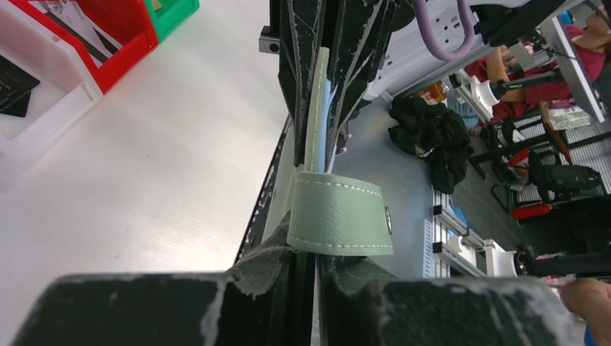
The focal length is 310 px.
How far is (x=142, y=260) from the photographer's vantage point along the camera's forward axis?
37.7 cm

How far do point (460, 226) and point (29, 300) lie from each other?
933mm

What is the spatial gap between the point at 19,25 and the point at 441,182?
3.017ft

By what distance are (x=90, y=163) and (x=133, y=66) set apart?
156 millimetres

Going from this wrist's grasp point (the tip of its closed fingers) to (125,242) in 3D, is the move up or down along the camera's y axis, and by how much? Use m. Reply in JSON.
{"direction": "down", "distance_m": 0.064}

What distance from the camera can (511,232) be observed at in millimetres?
3677

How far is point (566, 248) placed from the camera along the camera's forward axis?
147.41 inches

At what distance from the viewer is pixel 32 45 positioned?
12.98 inches

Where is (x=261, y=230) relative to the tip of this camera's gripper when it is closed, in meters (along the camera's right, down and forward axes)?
(-0.076, 0.071, 0.349)

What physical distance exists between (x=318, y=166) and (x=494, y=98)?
1.553 metres

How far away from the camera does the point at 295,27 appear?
13.9 centimetres

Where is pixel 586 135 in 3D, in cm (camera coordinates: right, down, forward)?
(326.3, -45.1, 363.9)

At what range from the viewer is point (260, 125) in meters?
0.565

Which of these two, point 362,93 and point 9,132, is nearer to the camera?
point 362,93

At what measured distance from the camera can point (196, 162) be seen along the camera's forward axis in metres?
0.462

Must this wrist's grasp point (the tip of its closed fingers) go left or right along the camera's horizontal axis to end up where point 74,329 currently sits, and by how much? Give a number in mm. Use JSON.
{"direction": "left", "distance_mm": 21}

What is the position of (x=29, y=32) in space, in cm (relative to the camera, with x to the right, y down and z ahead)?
(-28.5, -14.4, 31.5)

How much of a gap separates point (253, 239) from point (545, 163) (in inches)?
168.71

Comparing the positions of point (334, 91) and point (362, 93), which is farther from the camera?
point (362, 93)

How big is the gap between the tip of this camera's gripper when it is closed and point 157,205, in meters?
0.328

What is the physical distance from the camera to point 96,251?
1.147 ft

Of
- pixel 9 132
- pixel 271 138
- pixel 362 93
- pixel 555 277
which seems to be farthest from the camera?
pixel 555 277

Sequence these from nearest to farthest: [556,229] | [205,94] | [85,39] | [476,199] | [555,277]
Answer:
[85,39] → [205,94] → [555,277] → [476,199] → [556,229]

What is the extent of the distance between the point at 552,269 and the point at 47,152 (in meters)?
1.156

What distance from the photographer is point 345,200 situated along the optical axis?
0.087 metres

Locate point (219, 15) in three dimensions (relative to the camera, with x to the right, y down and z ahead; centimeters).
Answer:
(-17.1, -29.8, 58.2)

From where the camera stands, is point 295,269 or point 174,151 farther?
point 174,151
